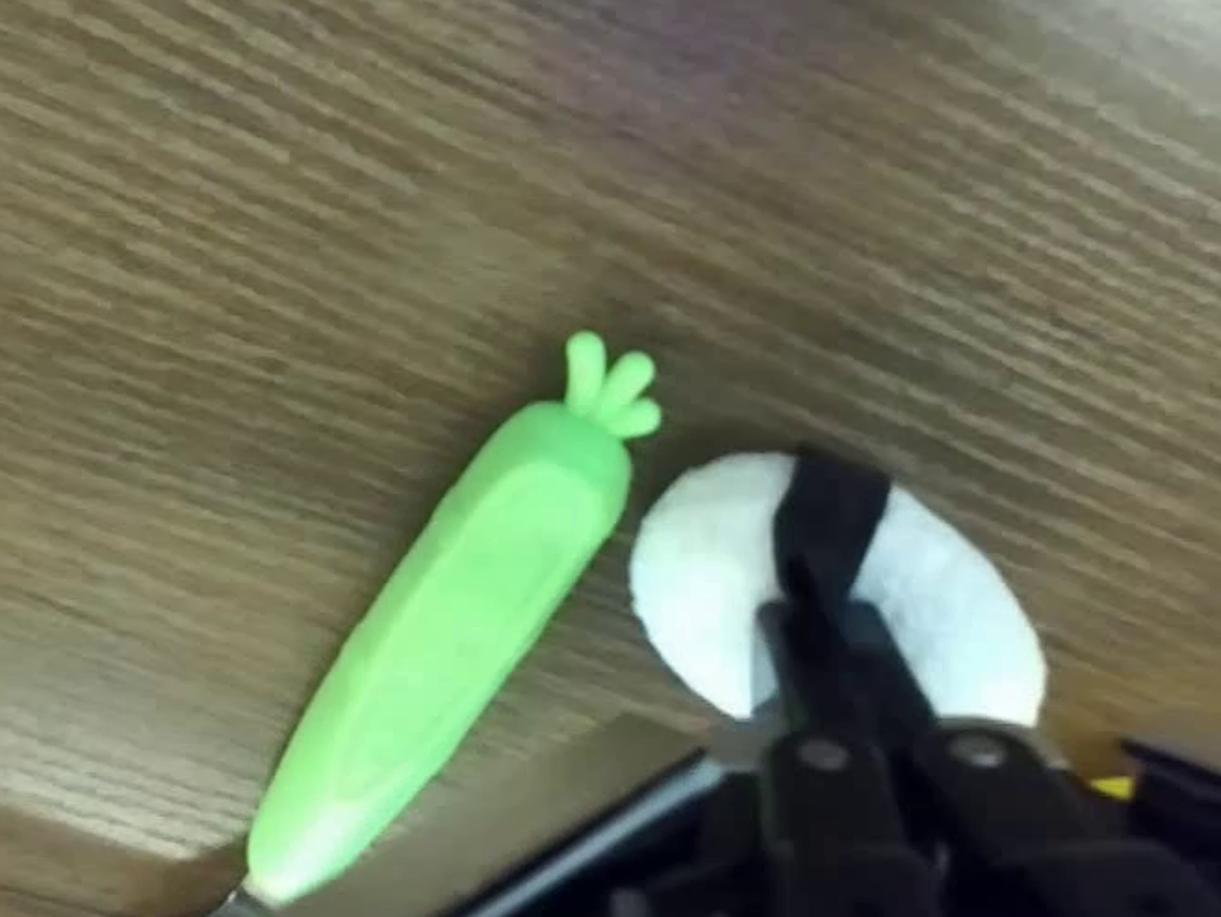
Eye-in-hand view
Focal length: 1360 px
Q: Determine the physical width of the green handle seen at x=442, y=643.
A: I'd say 0.021 m.
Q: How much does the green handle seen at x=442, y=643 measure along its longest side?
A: I make the green handle seen at x=442, y=643 about 0.096 m.
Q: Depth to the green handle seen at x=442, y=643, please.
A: Estimated at 0.185 m.
